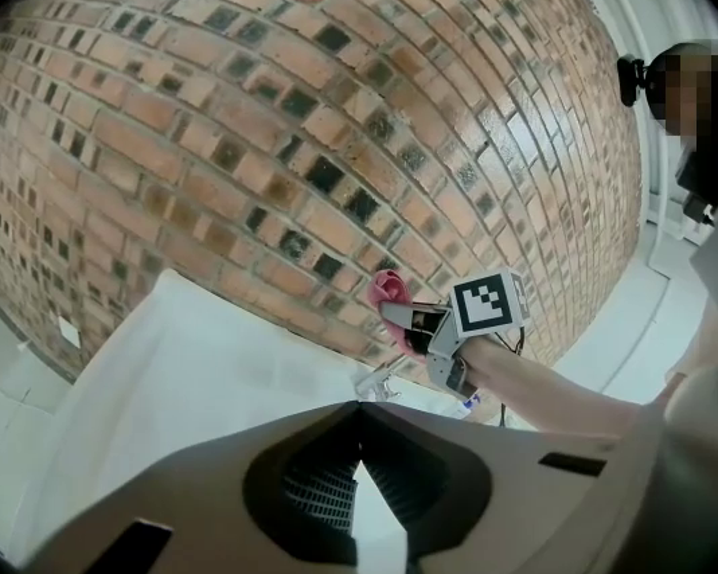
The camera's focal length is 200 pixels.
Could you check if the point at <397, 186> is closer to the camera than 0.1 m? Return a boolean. False
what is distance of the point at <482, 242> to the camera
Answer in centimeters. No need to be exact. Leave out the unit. 42
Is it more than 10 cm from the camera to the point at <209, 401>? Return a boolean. True
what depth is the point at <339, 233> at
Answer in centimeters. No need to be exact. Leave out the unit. 35
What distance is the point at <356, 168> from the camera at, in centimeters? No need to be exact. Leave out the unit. 30
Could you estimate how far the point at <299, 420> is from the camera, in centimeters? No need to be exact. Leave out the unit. 8
